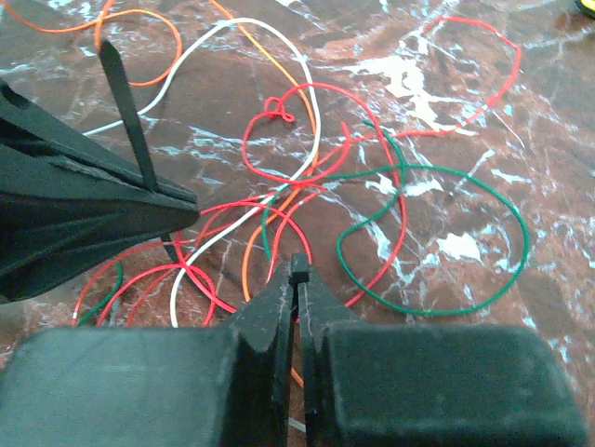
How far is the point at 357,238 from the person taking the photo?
18.9 cm

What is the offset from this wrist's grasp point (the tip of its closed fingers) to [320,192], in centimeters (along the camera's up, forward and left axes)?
(3.7, 5.3, -1.7)

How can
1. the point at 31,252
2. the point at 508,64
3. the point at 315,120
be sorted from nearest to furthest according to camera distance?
the point at 31,252 → the point at 315,120 → the point at 508,64

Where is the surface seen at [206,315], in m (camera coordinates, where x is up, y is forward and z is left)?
(-0.042, 0.171, 0.044)

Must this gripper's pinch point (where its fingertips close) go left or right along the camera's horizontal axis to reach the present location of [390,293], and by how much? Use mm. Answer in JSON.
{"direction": "right", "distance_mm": 49}

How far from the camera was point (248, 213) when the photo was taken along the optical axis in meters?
0.196

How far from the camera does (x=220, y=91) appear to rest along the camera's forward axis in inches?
9.43

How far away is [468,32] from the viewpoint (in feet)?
0.865

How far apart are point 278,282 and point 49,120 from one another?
0.296 feet

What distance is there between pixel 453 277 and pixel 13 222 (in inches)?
7.03

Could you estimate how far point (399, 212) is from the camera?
0.640 ft

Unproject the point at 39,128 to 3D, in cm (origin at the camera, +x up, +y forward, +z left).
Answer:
(3.0, 11.1, 8.0)

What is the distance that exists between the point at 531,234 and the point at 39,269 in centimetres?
22.4

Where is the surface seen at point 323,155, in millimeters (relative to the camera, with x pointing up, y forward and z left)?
(41, 213, -14)

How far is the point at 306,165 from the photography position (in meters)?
0.210

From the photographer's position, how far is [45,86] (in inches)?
9.66

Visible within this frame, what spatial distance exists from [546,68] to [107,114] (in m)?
0.293

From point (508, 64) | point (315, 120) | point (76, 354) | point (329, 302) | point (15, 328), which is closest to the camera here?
point (76, 354)

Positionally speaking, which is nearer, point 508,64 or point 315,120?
point 315,120

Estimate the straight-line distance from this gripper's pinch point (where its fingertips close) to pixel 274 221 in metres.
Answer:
0.050

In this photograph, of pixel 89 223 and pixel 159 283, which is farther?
pixel 159 283

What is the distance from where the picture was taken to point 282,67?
0.249m

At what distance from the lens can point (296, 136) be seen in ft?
0.724

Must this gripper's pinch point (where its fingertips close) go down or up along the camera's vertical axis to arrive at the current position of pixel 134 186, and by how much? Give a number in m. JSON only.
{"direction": "up", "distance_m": 0.033}

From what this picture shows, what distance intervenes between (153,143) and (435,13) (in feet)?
0.748

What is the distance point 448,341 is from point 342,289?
145 mm
